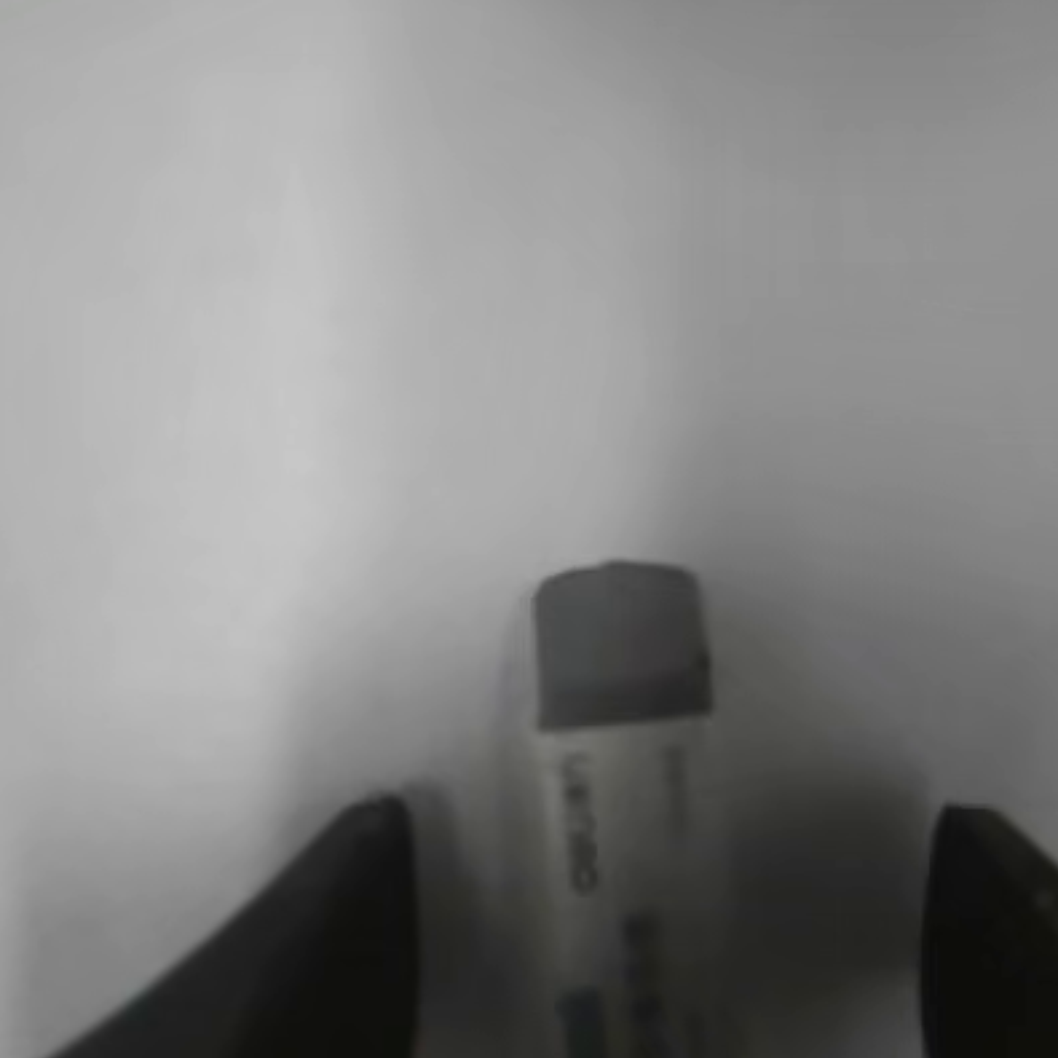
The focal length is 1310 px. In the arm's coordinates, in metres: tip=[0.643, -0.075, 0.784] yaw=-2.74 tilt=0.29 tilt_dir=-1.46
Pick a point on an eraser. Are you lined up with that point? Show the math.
Eraser: pixel (638, 946)
Spot straight below the gripper: (669, 941)
Gap right in the image ~ -0.003 m
Gap up in the image ~ 0.000 m
Image right, in the arm's axes = (cos(yaw), sin(yaw)) = (cos(-2.74), sin(-2.74)) = (-0.920, -0.391)
Image up, in the arm's axes = (-sin(yaw), cos(yaw)) = (0.391, -0.920)
Move = gap right * image right + gap up * image up = -0.003 * (-0.920, -0.391) + 0.000 * (0.391, -0.920) = (0.003, 0.001) m
New position = tip + move = (0.643, -0.075) + (0.003, 0.001) = (0.646, -0.074) m
Length of the move = sqrt(0.003**2 + 0.001**2) = 0.003 m
Lined up (within 0.02 m)? 0.003 < 0.02, so yes
